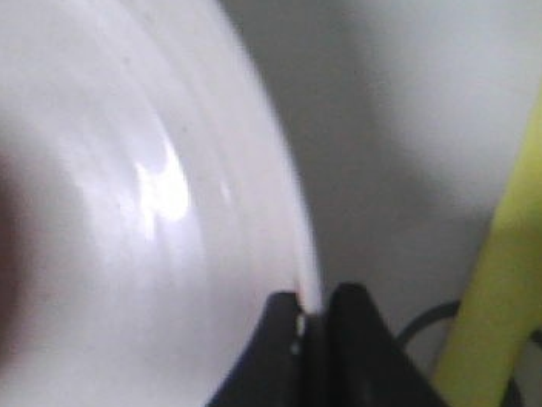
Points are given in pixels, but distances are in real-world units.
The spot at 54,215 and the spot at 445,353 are 3.2 in apart.
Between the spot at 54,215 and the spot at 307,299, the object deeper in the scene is the spot at 54,215.
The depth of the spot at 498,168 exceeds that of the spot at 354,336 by 1.6 in.
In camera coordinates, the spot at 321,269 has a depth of 6.0 in.
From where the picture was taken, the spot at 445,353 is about 5.4 in away.
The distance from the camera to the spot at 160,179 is 5.9 in.
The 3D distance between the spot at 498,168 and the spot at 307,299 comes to 1.8 in.
